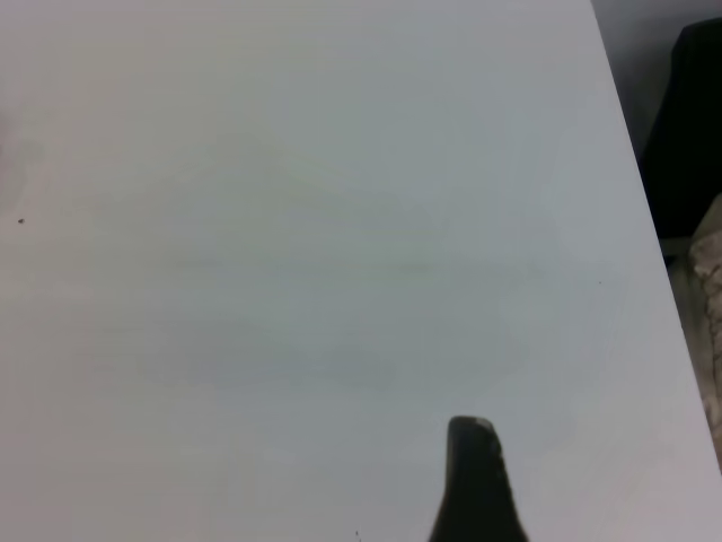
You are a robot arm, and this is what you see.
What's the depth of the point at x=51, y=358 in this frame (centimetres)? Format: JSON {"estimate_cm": 48.7}
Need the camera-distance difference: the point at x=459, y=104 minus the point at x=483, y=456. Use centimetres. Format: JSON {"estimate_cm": 51.5}
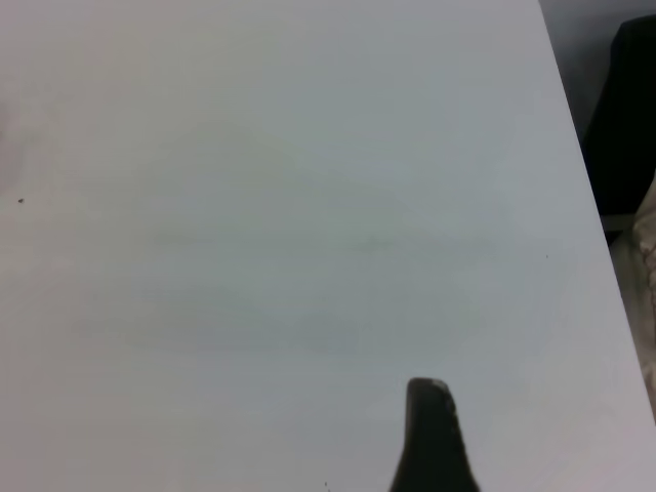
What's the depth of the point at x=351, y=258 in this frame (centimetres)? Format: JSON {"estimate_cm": 53.1}
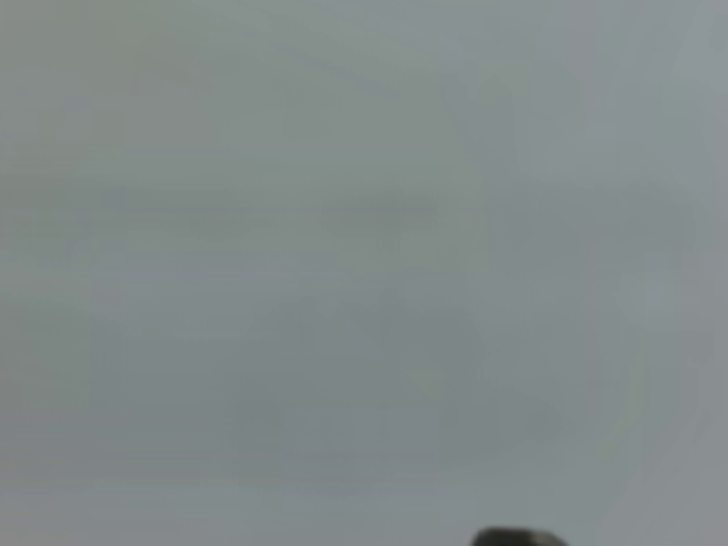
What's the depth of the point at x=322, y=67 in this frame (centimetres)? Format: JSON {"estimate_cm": 56.6}
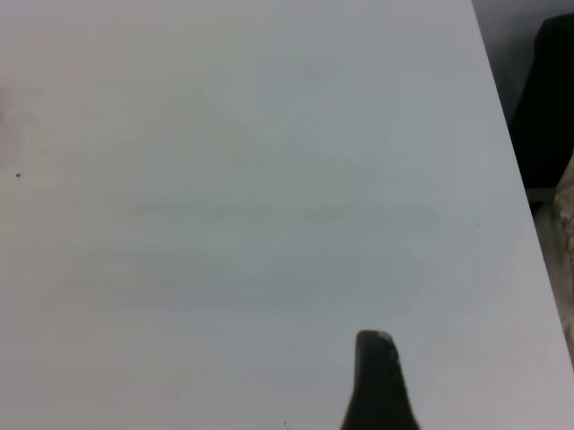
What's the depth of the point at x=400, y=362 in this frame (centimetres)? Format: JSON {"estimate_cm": 46.9}
